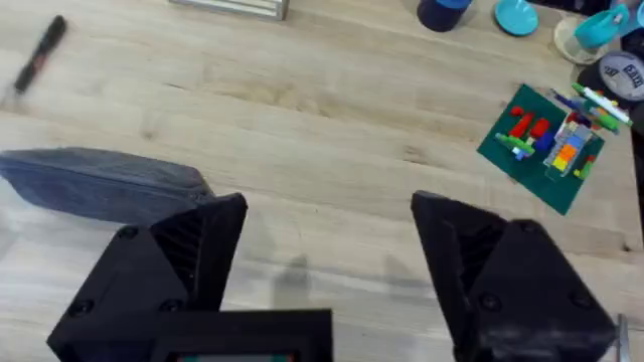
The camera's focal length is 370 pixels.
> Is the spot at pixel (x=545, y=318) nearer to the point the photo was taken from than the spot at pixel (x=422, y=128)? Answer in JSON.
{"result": true}
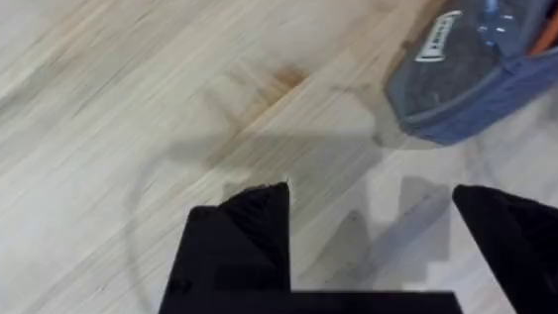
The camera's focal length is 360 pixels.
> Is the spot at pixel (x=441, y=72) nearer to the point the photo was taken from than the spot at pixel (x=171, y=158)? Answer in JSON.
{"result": true}
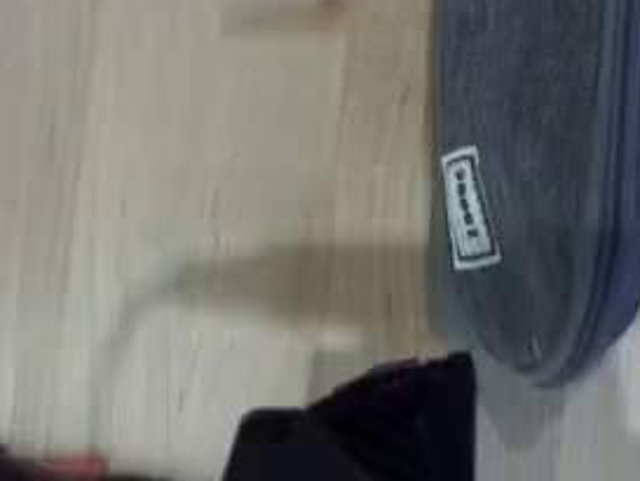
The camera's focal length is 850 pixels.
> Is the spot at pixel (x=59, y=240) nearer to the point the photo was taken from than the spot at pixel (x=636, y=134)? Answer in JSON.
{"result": false}
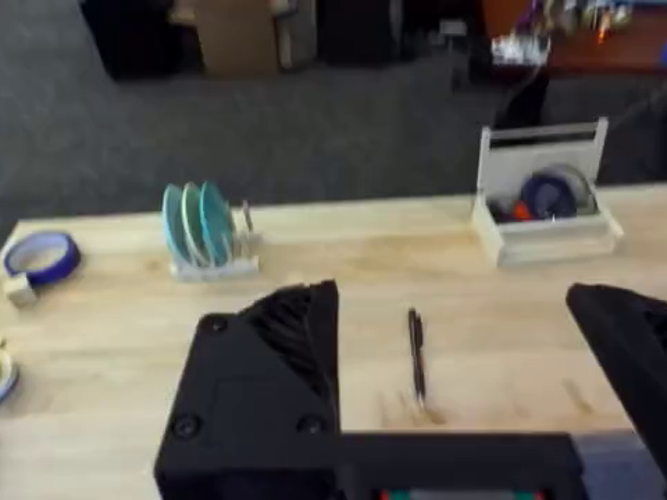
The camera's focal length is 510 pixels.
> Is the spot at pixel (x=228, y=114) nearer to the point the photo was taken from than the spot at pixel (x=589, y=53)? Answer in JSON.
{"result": false}
